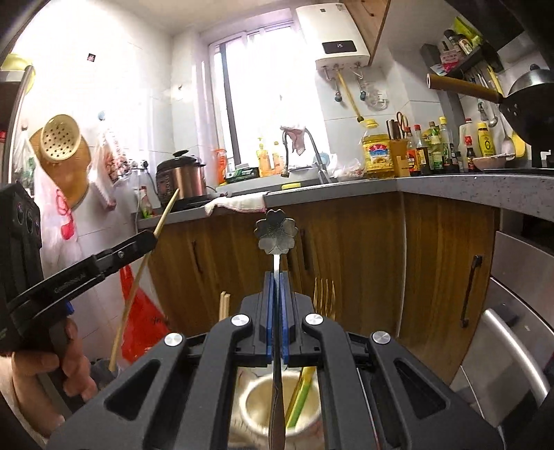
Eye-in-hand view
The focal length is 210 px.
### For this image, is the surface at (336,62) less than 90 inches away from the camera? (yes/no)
Yes

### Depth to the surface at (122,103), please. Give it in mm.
About 799 millimeters

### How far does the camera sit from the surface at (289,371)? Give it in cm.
About 18.6 centimeters

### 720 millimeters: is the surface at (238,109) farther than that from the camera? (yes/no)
Yes

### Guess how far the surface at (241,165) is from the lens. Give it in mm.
About 1412 millimeters

